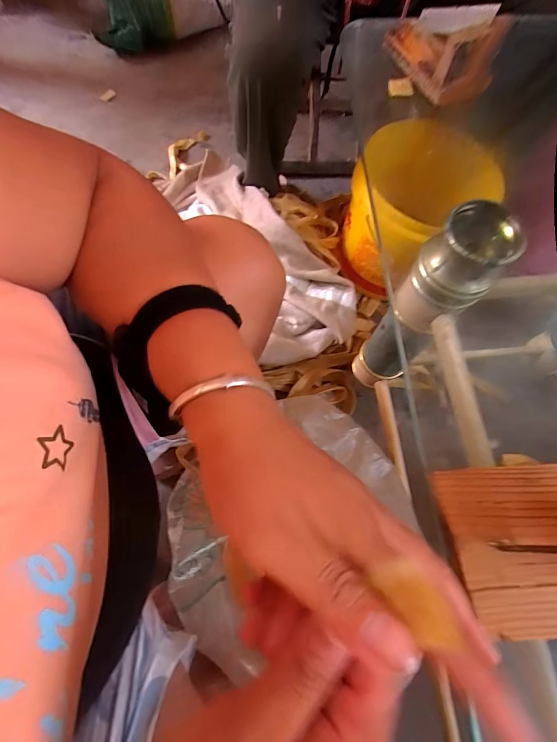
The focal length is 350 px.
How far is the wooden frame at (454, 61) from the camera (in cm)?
35.6
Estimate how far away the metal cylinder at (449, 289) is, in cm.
48.0
